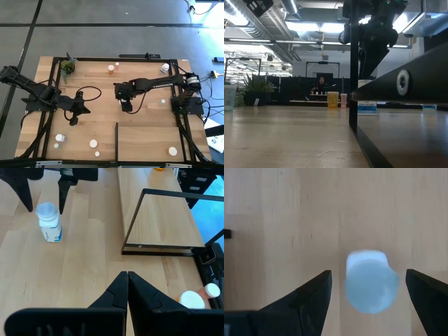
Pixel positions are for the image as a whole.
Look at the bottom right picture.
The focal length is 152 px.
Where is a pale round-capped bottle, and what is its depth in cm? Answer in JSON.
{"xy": [371, 282], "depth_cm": 11.0}
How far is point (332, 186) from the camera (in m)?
0.189
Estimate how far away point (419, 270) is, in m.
0.194
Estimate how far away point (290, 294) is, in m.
0.068
